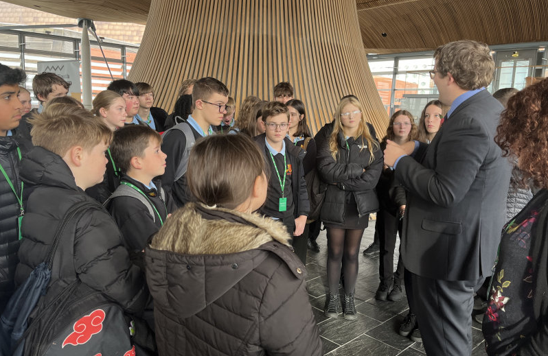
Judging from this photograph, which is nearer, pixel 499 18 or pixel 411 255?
pixel 411 255

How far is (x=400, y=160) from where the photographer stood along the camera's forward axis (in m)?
2.09

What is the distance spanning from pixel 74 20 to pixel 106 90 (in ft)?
54.4

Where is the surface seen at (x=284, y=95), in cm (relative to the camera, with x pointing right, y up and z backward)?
(12, 90, -431)

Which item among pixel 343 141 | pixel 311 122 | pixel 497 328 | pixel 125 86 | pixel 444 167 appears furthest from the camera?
pixel 311 122

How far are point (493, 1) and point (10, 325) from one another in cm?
1144

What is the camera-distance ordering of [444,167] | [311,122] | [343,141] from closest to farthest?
[444,167], [343,141], [311,122]

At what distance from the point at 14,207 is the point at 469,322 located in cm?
239

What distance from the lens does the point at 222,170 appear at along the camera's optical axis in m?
1.18

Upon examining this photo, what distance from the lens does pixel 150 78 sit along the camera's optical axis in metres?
6.42

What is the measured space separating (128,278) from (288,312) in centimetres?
69

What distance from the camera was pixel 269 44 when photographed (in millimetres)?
6182

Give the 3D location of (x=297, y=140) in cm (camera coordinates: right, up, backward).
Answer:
(24, 38, -397)

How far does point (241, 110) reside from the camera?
14.0ft

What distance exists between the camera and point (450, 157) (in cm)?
187

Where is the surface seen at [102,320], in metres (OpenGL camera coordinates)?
(-0.59, -0.49, -1.37)

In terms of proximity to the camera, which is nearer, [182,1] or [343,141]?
[343,141]

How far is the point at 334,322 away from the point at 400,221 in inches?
46.1

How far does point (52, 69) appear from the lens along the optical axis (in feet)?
25.8

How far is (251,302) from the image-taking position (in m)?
1.08

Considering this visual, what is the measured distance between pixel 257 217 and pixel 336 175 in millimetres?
1918

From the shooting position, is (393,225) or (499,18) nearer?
(393,225)

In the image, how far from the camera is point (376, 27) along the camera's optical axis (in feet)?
42.1
